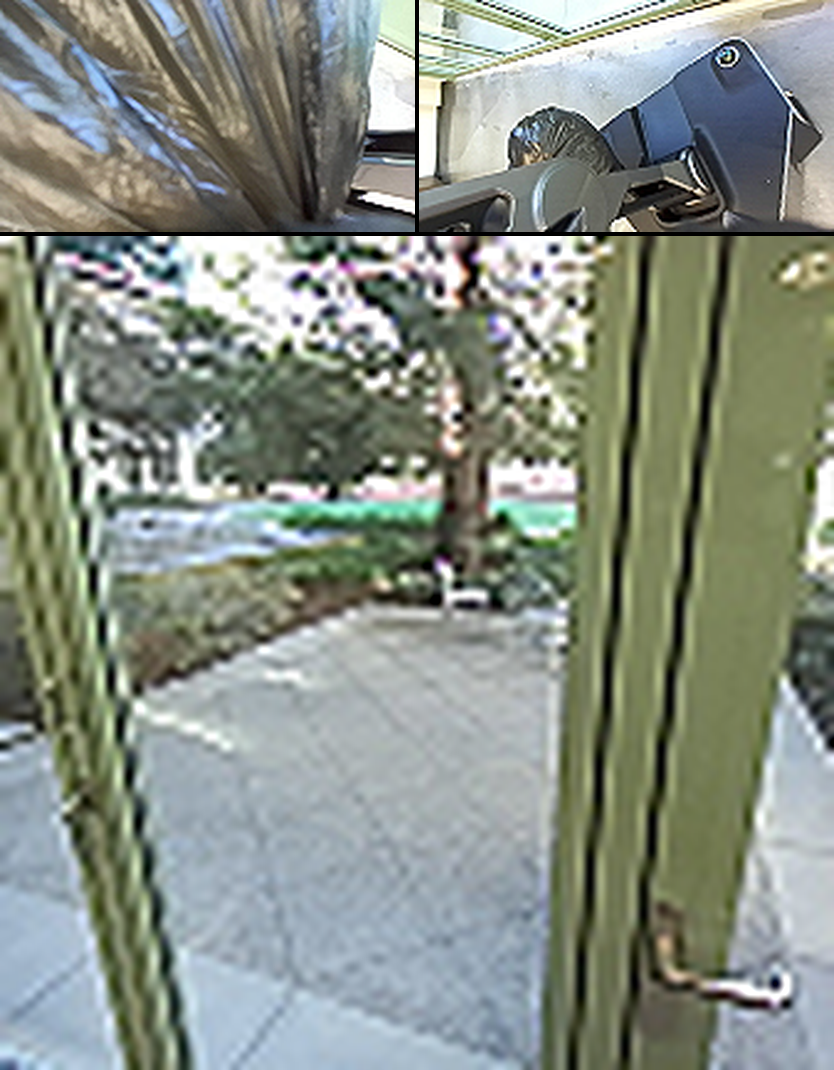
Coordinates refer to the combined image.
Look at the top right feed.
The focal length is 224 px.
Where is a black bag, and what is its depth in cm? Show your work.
Position in the image: (558, 132)
Opposite edges: (512, 136), (605, 142)
Apparent span = √((605 − 512)² + (142 − 136)²) = 93 px
Actual span ≈ 24.1 cm
Distance from the camera = focal length × actual span / apparent span = 224 × 24.1 / 93 = 58.0 cm
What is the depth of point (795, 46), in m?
0.720
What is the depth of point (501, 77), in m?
2.282
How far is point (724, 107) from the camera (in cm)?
57.3
